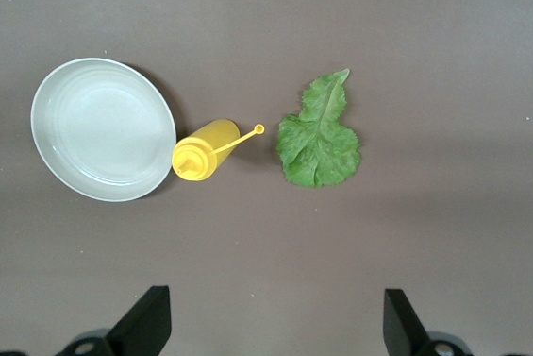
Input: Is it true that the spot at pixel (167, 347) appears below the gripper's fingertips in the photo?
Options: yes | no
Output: yes
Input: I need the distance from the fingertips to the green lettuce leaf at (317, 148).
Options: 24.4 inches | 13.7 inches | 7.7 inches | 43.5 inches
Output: 13.7 inches
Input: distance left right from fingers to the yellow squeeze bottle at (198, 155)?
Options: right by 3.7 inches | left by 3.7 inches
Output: left by 3.7 inches
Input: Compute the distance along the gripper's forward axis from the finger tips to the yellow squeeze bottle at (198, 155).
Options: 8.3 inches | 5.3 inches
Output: 8.3 inches
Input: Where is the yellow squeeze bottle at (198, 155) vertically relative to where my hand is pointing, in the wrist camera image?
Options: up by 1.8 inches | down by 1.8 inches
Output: up by 1.8 inches
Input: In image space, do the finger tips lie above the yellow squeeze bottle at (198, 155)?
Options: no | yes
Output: no
